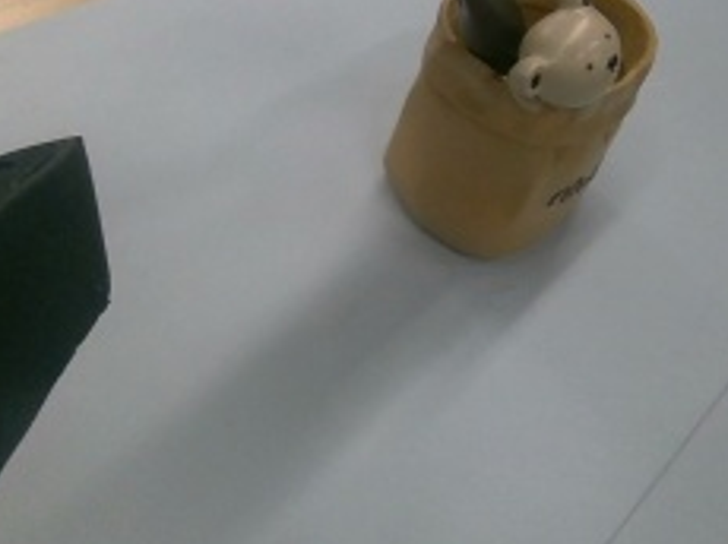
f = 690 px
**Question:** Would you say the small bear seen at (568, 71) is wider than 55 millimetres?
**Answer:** Nope

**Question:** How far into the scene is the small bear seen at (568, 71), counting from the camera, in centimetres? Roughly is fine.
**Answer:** Somewhere near 18 centimetres.

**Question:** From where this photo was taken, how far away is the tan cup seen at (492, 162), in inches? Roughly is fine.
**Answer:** Around 9 inches.

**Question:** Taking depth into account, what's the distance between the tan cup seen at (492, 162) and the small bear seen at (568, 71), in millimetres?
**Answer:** Somewhere around 47 millimetres.

